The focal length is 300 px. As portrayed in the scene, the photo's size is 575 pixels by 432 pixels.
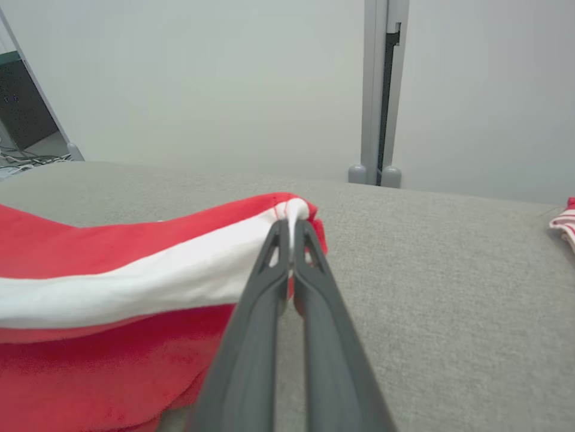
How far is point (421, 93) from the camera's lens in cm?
50.6

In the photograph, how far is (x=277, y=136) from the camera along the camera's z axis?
2.173ft

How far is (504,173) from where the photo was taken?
52.7cm

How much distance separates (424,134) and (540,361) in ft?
1.53

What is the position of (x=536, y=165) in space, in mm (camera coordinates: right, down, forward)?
(441, -89, 499)

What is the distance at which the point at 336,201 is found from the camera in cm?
31.8

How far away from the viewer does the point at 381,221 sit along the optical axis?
280 millimetres

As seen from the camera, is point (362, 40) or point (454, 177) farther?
point (454, 177)

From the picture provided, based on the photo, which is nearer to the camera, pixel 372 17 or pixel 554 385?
pixel 554 385

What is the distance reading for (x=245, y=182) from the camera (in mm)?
378

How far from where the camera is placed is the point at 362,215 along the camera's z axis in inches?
11.37

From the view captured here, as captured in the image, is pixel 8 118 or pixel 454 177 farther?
pixel 8 118

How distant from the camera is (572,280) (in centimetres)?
20.1

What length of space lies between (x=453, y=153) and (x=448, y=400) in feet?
1.65

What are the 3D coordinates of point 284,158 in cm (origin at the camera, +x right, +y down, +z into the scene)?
(-0.7, -13.7, 68.8)

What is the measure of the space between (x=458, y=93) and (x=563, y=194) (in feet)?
0.88

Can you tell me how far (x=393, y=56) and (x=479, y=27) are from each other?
0.422 feet

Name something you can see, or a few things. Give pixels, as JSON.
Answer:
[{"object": "garment", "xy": [63, 270]}]
